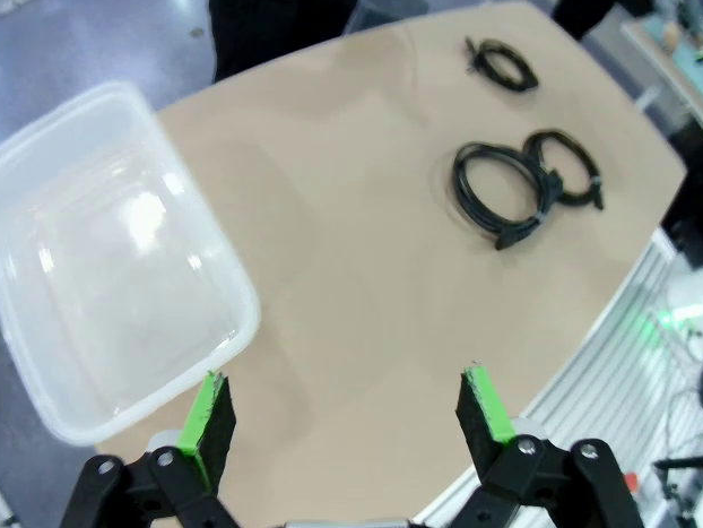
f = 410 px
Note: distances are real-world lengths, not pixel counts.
As the crow flies, the spot at pixel column 12, row 196 to the spot at pixel column 348, row 59 is 20.4in.
As the crow flies, the spot at pixel column 678, row 380 to the spot at pixel column 10, row 344 is 44.5in.
As the crow flies, the spot at pixel column 608, row 427 to the spot at pixel column 246, row 486 is 25.4in.
